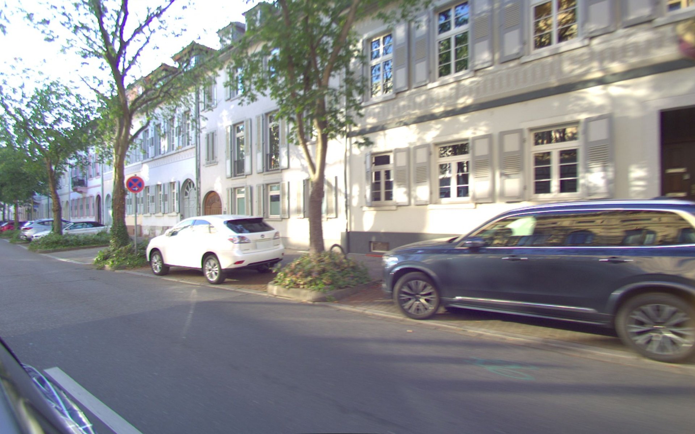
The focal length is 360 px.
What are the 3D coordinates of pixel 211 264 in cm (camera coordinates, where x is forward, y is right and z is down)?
(888, -321, 116)

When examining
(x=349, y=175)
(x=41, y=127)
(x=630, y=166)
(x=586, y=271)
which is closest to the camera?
(x=586, y=271)

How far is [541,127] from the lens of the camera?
28.5 ft

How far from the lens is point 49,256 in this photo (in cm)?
1799

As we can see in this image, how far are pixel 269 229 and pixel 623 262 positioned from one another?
759 centimetres

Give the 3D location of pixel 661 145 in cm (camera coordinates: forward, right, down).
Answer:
(722, 639, -137)

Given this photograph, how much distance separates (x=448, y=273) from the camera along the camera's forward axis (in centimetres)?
534

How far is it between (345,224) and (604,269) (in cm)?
899

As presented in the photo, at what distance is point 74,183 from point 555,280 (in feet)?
151

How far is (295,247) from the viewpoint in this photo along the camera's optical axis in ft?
48.6

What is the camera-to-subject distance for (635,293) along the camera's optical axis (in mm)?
4038

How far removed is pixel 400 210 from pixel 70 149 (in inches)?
714

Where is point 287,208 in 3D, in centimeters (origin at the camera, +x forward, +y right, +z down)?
(1520, -229, -30)

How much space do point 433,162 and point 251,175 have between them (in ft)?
31.3

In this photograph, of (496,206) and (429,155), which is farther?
(429,155)

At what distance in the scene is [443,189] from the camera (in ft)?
35.0

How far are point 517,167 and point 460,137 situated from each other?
1.79m

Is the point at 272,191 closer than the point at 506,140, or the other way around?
the point at 506,140

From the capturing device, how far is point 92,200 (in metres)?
36.2

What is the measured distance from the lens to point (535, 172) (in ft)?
29.4

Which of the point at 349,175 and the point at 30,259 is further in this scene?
the point at 30,259

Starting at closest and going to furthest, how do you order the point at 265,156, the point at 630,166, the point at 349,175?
the point at 630,166, the point at 349,175, the point at 265,156

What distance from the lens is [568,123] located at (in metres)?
8.30
